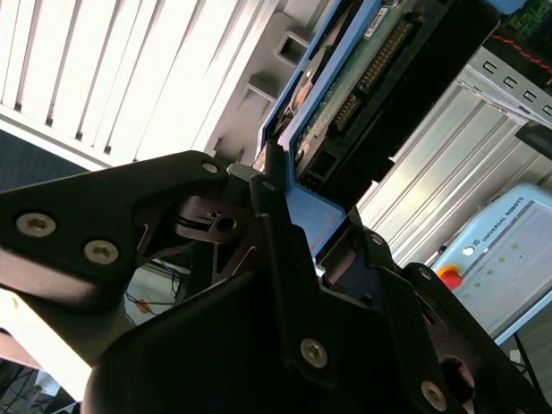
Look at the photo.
how far away is the spot at pixel (55, 226) from the camera in this shot
Tell me briefly.
=> Maybe 6.9 centimeters.
What is the distance between the camera and the spot at pixel (226, 20)? Tell me briefly.
=> 40.4 centimeters or so.
What's the length of the vector from the spot at pixel (38, 390) to the spot at pixel (226, 20)? Tell me briefly.
=> About 222.7 centimeters.
How far into the scene is the spot at pixel (340, 374), counting from the camera? Tell me briefly.
=> Somewhere near 7.0 centimeters.
So which is further, the spot at pixel (182, 325) or the spot at pixel (38, 390)? Tell me briefly.
=> Farther: the spot at pixel (38, 390)
4 centimeters: is the spot at pixel (7, 312) farther than that from the camera? (Y/N)
=> Y.
How far from the camera would you say the spot at pixel (44, 234) is? Tell me briefly.
=> It's roughly 6.7 centimeters from the lens.
